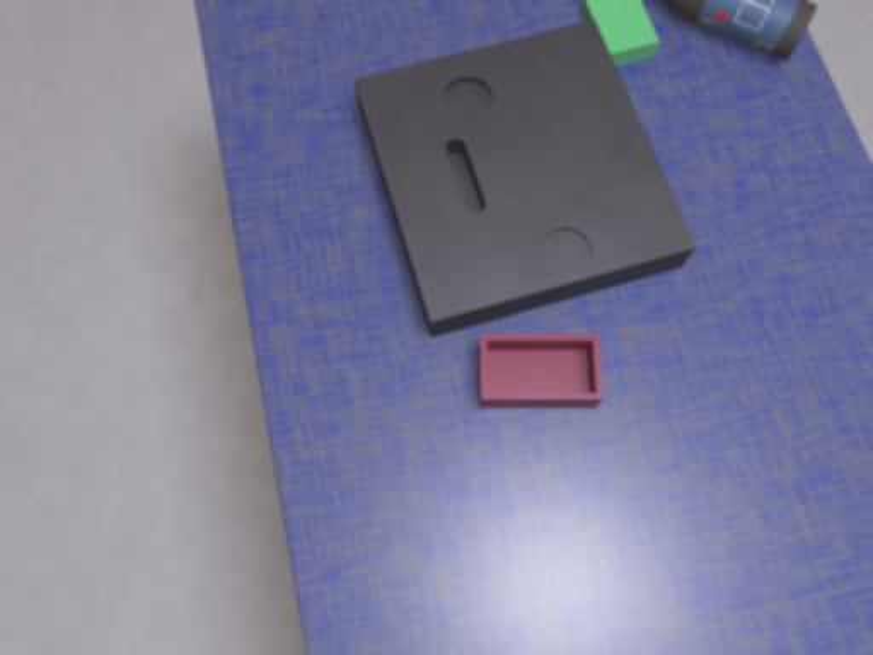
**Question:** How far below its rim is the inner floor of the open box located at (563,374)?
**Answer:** 25mm

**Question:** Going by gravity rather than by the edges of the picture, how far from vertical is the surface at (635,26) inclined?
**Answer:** 90 deg

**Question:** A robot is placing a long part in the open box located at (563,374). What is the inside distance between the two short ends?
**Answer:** 77mm

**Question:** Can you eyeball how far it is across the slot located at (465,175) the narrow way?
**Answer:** 16mm

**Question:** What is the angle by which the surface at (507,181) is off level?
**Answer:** 0 deg

